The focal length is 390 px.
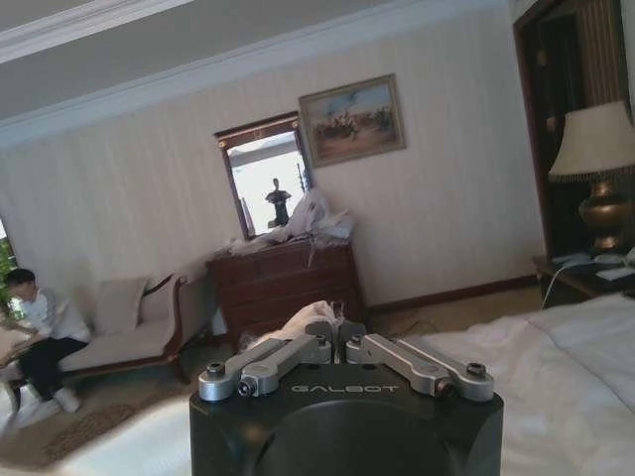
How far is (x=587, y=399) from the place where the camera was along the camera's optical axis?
89.3 cm

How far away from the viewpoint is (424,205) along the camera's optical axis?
10.858 ft

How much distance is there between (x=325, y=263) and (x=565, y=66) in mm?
2282

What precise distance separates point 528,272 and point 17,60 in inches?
160.85

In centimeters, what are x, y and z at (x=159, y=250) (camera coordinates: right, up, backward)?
(-144.7, -8.8, -364.9)

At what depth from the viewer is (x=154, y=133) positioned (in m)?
3.45

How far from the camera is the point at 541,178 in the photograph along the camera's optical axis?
3061 millimetres

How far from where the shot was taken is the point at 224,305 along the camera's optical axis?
3.15 metres

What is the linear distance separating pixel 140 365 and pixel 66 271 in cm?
148.2

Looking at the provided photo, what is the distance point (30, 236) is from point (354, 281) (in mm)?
3204

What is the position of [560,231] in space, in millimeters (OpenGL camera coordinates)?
(1963, 76, -3070)

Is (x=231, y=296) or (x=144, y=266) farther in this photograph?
(x=144, y=266)

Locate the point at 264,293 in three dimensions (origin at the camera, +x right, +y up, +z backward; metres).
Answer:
(-0.387, -0.413, -3.093)

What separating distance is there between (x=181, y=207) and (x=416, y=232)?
211.7 centimetres

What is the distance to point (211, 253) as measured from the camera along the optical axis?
3377 millimetres

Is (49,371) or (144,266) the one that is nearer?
(49,371)

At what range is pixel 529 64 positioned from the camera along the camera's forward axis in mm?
2917

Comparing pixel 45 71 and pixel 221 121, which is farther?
pixel 221 121

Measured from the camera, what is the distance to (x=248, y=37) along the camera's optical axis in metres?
3.02

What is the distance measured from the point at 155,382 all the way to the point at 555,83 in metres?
3.87

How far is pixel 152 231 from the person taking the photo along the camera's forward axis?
362.1 cm
